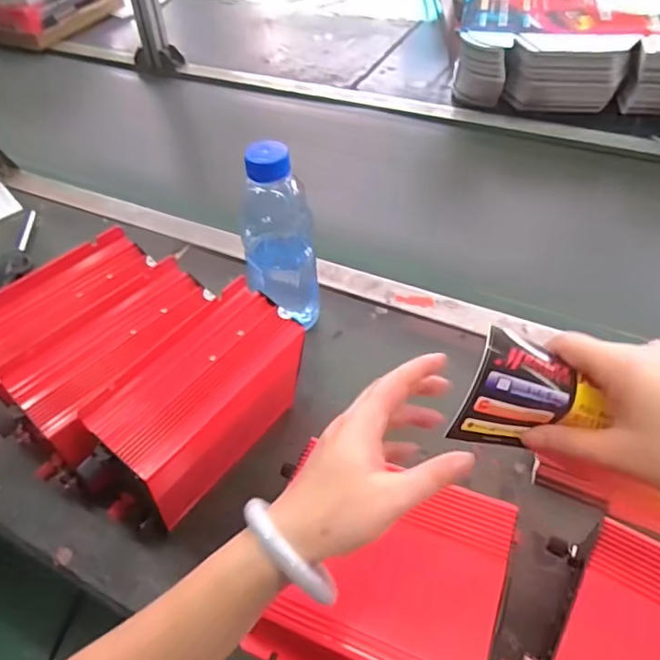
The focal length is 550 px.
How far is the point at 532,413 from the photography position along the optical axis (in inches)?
13.52

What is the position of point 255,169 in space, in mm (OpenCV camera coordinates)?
(-67, -142, 487)

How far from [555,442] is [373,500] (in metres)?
0.122

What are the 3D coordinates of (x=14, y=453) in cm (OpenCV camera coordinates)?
(-30.1, 11.8, 50.9)

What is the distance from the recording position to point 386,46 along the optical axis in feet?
3.613

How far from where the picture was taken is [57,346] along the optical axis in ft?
1.373

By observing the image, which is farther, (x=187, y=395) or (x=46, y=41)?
(x=46, y=41)

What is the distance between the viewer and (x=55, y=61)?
3.805ft

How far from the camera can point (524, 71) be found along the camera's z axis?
843 mm

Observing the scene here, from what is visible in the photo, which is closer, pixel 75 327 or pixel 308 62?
pixel 75 327

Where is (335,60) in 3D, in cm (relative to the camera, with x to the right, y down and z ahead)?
(1.1, -52.5, 108.4)

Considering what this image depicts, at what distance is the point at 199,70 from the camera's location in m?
1.063

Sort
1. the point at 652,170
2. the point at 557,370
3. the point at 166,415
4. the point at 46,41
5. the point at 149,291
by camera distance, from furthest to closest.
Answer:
the point at 46,41 > the point at 652,170 > the point at 149,291 > the point at 166,415 > the point at 557,370

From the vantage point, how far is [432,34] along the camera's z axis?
3.642ft

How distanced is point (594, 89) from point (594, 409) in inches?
26.81

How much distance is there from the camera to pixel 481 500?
41.5 centimetres

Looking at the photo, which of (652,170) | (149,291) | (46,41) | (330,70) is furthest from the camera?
(46,41)

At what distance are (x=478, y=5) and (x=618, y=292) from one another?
539 mm

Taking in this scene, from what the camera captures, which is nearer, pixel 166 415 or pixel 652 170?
pixel 166 415

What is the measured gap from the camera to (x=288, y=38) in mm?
1160

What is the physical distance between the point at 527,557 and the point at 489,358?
0.207 metres

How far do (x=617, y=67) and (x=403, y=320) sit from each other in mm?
526

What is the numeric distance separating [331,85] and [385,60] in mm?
141
